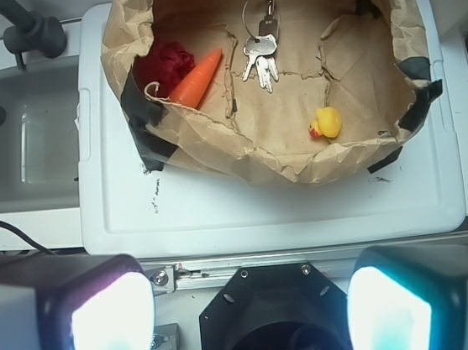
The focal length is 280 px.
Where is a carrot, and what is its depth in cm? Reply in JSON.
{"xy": [197, 80], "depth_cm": 28.7}
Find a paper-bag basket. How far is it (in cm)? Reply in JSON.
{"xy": [263, 157], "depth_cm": 18.0}
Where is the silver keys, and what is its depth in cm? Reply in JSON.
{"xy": [261, 52], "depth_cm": 30.3}
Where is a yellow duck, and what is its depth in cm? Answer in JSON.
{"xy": [325, 122], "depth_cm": 28.0}
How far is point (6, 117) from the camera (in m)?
0.354
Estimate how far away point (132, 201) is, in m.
0.298
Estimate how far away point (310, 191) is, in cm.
29.3
